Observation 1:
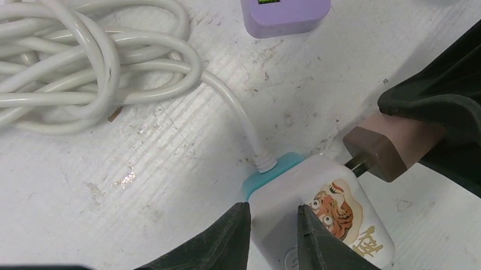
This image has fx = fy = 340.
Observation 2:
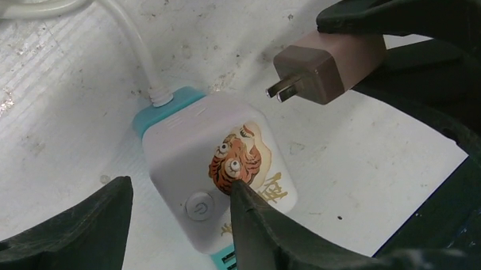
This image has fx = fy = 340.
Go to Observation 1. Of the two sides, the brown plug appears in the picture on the right.
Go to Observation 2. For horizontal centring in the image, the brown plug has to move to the left.
